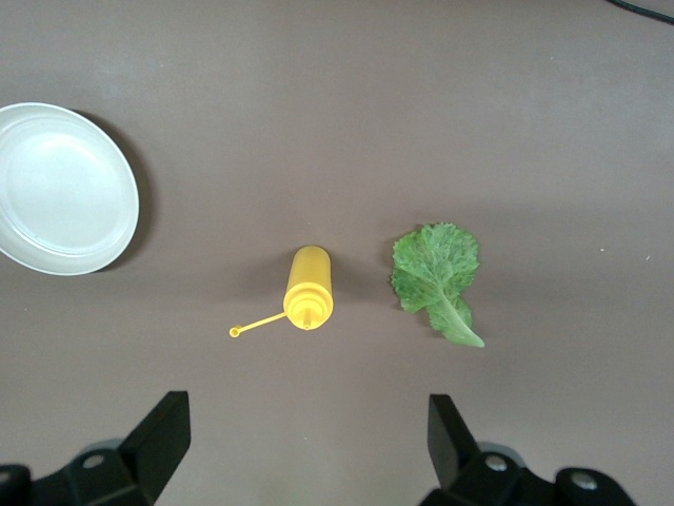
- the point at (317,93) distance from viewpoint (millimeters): 464
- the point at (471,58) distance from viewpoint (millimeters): 456
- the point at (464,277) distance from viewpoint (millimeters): 521
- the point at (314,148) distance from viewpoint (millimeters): 481
